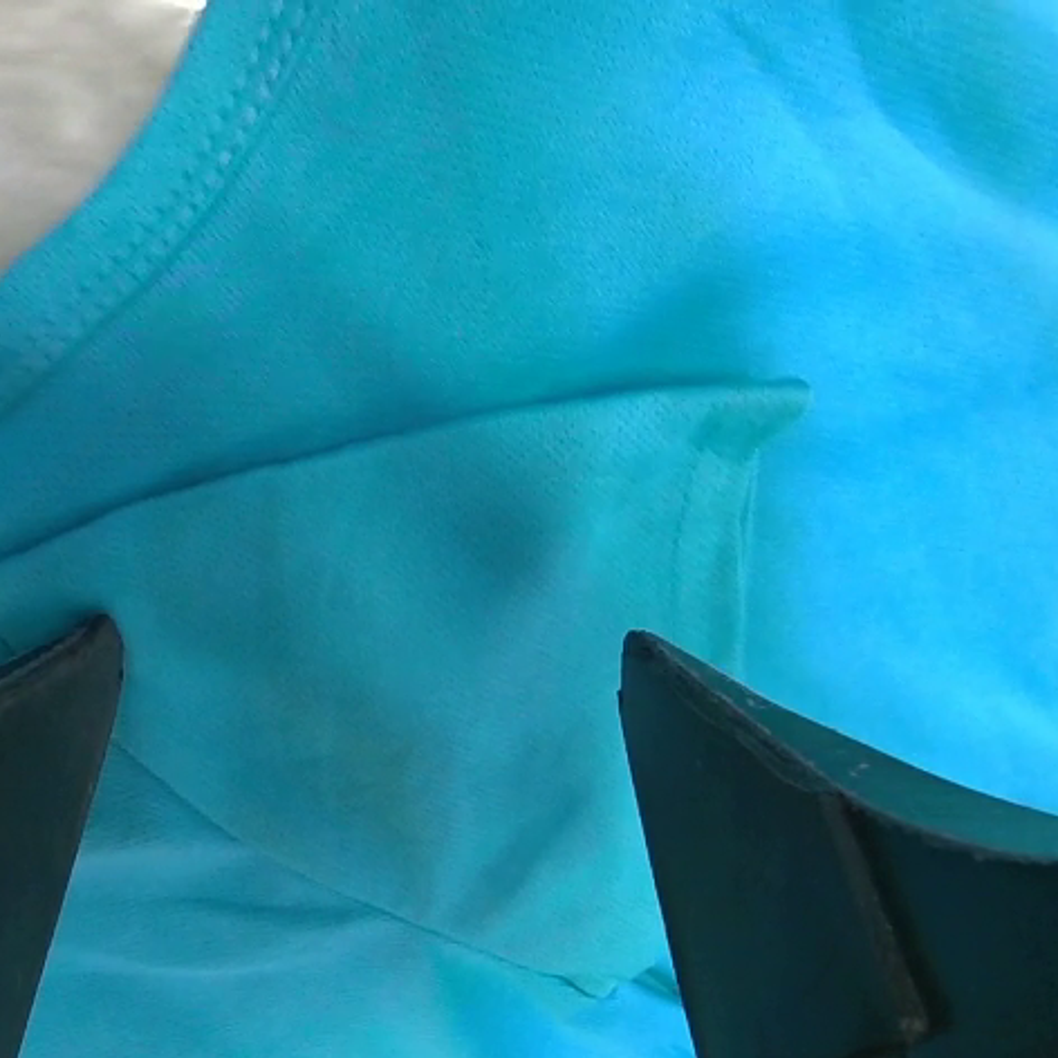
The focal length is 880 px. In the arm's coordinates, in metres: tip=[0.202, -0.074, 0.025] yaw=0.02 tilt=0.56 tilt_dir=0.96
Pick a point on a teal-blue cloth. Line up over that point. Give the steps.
Teal-blue cloth: at (386, 393)
Where the gripper would land: (341, 607)
Offset right in the image ≈ 0.009 m
Offset up in the image ≈ 0.040 m
Image right, in the arm's axes = (cos(yaw), sin(yaw)) = (cos(0.02), sin(0.02)) = (1.000, 0.020)
Image up, in the arm's axes = (-sin(yaw), cos(yaw)) = (-0.020, 1.000)
Move = offset right * image right + offset up * image up = 0.009 * (1.000, 0.020) + 0.040 * (-0.020, 1.000) = (0.008, 0.040) m
New position = tip + move = (0.202, -0.074) + (0.008, 0.040) = (0.210, -0.034) m
Length of the move = sqrt(0.008^2 + 0.040^2) = 0.041 m
Lined up before the move (within 0.02 m)? 0.041 >= 0.02, so no
